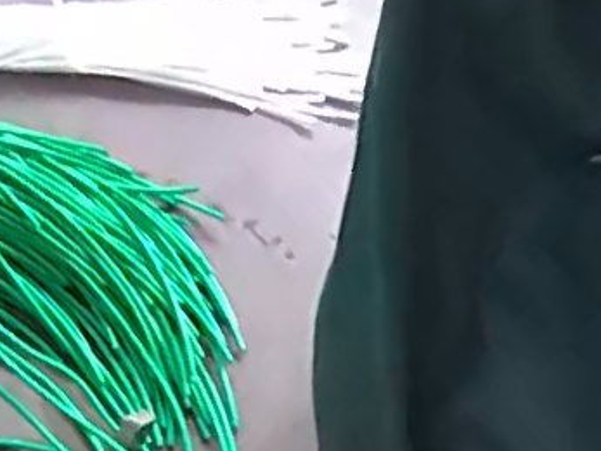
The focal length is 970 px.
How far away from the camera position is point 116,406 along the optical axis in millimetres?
617

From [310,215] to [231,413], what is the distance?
168mm

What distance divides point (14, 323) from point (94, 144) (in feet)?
0.559

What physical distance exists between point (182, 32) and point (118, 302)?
0.284 meters

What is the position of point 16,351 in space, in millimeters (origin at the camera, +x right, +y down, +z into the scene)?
(-191, 84, 634)

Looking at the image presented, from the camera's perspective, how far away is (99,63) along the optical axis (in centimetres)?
80.2

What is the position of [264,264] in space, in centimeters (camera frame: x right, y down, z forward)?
(-2.7, 2.8, 69.7)

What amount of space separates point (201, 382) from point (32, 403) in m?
0.111

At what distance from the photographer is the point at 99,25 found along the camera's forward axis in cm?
81.5

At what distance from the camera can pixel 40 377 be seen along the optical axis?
0.622 meters

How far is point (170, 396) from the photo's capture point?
0.624 metres

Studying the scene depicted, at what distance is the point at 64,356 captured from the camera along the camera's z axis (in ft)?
2.073

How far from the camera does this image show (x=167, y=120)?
30.70 inches

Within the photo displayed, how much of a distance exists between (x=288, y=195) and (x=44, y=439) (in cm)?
25.9

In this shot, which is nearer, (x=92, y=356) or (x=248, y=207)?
(x=92, y=356)

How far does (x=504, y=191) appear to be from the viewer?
0.924ft

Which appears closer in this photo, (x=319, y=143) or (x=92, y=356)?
(x=92, y=356)

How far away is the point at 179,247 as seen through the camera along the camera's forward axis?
694mm

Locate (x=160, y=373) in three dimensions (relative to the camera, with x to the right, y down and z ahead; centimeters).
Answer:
(-9.3, 9.8, 63.2)

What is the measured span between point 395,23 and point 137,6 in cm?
54.3
